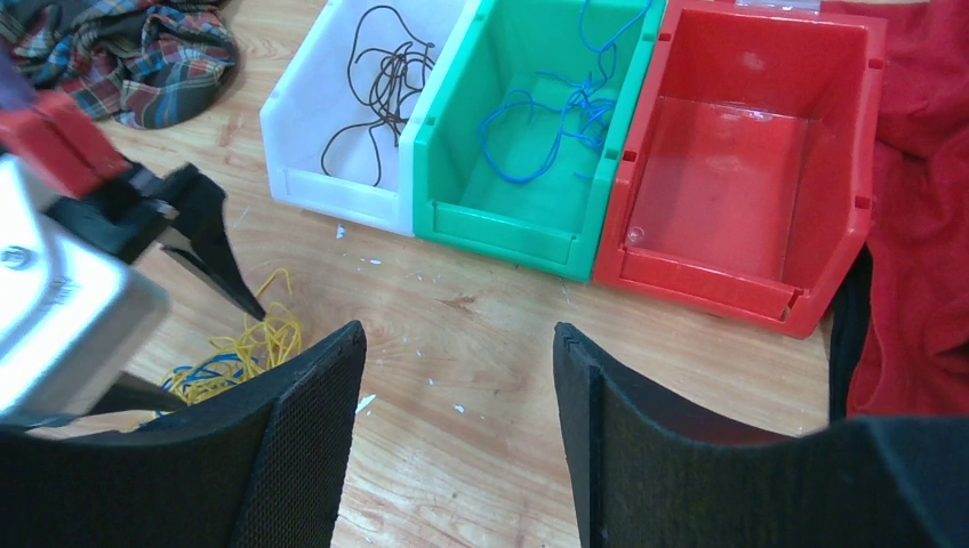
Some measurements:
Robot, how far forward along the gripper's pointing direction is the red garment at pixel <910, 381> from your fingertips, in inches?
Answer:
about 1.3 in
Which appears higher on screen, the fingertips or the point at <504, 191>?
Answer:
the point at <504, 191>
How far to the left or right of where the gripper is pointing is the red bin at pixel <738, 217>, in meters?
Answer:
right: 0.176 m
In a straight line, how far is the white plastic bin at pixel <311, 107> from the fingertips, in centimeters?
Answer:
about 28.6 cm
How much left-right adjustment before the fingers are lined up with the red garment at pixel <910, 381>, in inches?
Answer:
right: 8.7 in
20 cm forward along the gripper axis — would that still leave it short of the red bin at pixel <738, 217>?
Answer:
no
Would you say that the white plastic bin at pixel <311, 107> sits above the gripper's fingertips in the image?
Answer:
yes
